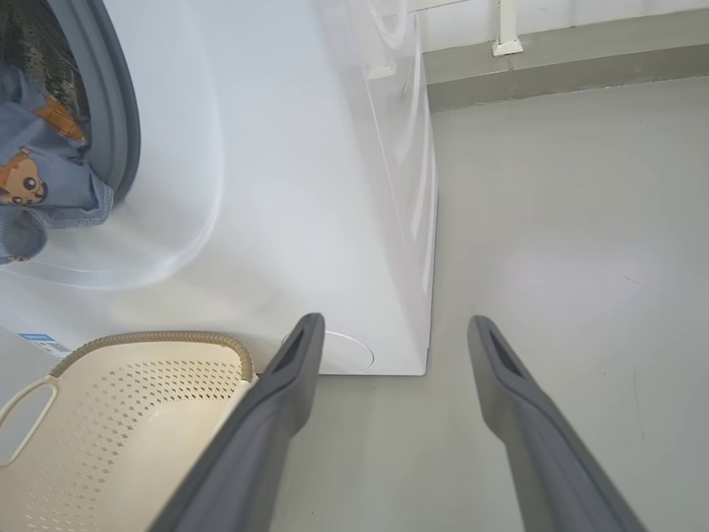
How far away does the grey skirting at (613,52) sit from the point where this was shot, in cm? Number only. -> 77.3
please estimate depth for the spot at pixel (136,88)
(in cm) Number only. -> 23.5
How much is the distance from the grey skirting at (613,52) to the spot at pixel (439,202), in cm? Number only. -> 58.6
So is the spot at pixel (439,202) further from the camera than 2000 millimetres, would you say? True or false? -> false
